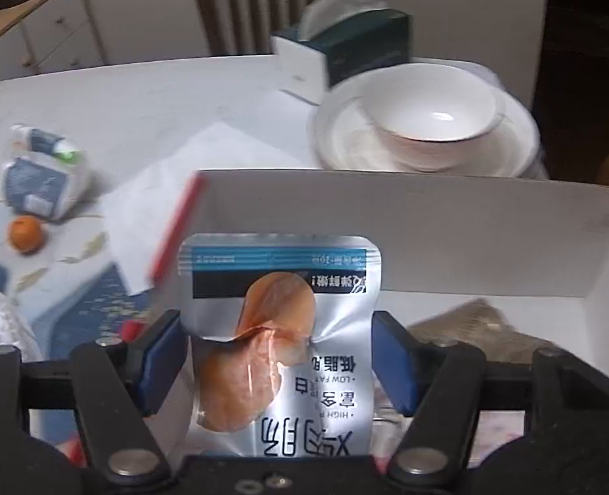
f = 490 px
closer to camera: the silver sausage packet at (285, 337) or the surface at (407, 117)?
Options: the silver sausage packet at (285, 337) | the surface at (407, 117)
the silver sausage packet at (285, 337)
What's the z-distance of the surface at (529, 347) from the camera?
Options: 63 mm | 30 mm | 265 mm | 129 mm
265 mm
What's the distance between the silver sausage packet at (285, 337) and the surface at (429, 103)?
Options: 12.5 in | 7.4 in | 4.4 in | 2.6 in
12.5 in
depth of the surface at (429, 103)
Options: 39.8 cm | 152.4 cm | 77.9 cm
39.8 cm
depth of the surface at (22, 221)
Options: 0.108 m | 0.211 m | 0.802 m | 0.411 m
0.411 m
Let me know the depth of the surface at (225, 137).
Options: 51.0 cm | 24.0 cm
51.0 cm
